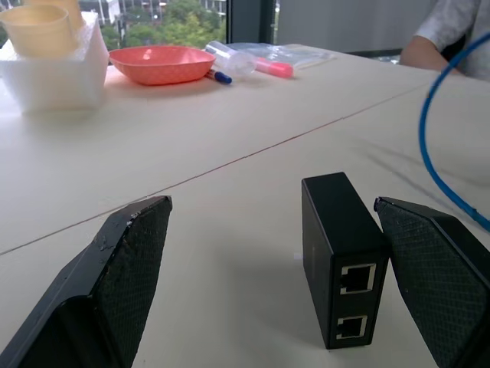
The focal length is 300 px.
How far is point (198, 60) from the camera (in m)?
0.491
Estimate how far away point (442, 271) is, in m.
0.067
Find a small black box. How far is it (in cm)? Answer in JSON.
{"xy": [338, 257], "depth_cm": 9.6}
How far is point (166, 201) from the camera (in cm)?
9.7
